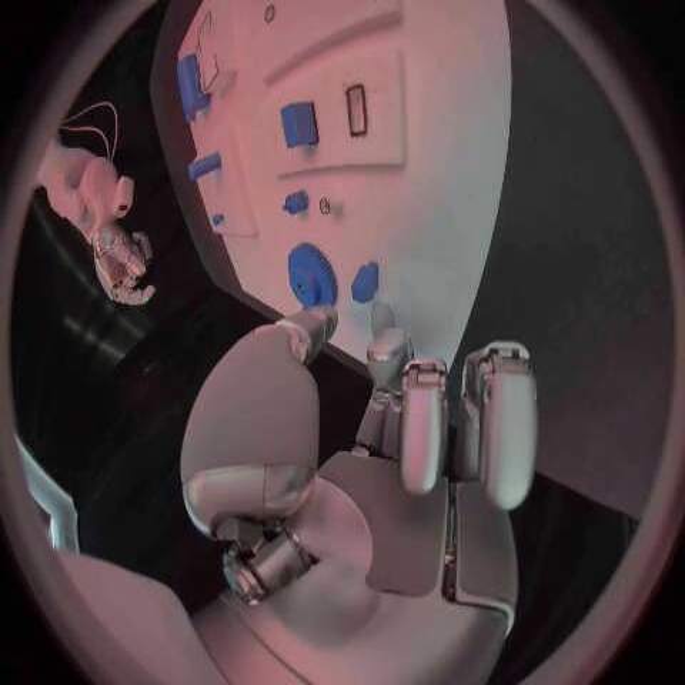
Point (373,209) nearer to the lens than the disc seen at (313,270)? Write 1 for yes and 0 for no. 1
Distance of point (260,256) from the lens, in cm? Point (260,256) has a depth from the camera of 23.2 cm.
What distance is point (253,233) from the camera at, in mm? Relative to the camera, point (253,233) sits at a depth of 203 mm.
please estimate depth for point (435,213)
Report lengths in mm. The depth of point (435,213) is 94 mm.
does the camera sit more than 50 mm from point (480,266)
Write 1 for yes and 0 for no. 1
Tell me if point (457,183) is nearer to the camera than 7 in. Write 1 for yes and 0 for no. 1
